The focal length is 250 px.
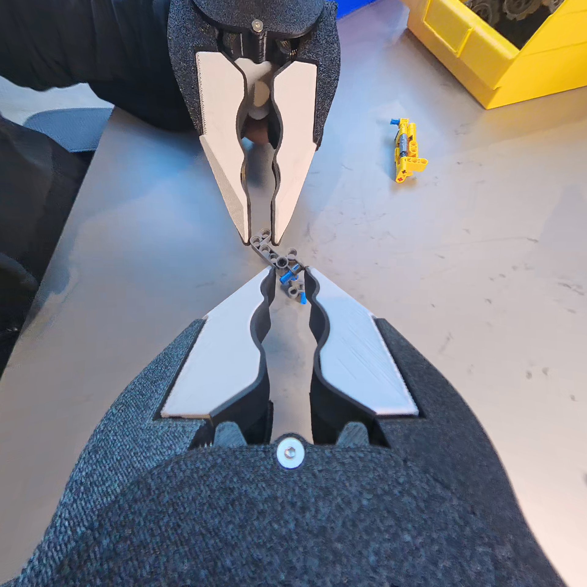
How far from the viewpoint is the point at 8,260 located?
167 millimetres

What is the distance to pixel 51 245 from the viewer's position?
0.679 ft

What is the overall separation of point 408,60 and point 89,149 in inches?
17.35

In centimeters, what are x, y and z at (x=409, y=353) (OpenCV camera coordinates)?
(3.8, 2.0, 8.0)

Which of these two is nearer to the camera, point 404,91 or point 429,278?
point 429,278

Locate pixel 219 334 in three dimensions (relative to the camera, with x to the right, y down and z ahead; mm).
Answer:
(-26, 14, 87)

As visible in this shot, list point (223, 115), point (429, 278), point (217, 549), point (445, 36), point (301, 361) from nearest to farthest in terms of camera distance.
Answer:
1. point (217, 549)
2. point (223, 115)
3. point (301, 361)
4. point (429, 278)
5. point (445, 36)

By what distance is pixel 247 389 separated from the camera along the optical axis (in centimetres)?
6.8

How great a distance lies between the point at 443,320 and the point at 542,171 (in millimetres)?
196

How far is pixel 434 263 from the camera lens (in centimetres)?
20.0

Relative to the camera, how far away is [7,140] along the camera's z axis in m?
0.18

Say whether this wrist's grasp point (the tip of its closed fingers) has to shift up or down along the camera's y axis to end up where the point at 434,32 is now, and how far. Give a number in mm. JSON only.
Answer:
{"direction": "up", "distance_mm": 282}

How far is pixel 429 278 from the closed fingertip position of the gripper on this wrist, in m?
0.12

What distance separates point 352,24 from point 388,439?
501 mm

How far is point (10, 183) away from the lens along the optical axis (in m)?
0.18

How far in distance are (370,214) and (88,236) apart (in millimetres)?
246

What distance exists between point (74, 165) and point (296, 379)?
298 millimetres

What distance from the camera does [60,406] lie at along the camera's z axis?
6.36 inches

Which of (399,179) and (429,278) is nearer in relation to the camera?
(429,278)

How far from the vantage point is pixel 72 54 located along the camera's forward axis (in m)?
0.24

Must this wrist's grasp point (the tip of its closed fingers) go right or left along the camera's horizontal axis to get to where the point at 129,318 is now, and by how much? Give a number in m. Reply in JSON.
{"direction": "left", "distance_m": 0.123}

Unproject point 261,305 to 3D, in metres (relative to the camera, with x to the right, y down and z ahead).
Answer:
(-0.013, 0.005, 0.102)

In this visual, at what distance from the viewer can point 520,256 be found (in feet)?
0.66

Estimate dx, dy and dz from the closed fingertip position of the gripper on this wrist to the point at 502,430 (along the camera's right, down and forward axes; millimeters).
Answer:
(131, 101, 2)

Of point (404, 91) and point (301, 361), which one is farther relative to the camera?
point (404, 91)

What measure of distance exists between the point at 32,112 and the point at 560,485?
0.70 meters

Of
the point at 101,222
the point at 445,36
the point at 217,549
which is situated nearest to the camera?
the point at 217,549
